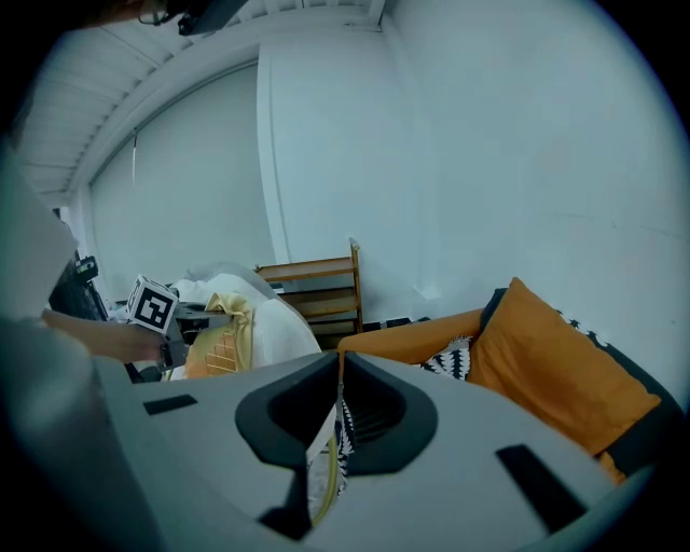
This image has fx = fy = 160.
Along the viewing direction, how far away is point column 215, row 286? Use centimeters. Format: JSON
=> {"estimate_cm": 50.4}
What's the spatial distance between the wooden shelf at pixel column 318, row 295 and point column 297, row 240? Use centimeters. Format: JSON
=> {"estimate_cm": 41.6}
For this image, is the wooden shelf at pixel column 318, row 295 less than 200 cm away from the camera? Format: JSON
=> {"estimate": true}
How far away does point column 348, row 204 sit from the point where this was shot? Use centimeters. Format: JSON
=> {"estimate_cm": 104.5}
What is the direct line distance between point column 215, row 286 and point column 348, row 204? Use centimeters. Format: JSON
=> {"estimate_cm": 89.7}
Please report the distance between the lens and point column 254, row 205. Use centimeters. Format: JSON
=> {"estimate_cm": 110.2}
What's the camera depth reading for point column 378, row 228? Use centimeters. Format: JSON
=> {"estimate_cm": 109.8}
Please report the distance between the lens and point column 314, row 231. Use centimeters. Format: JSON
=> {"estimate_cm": 109.6}
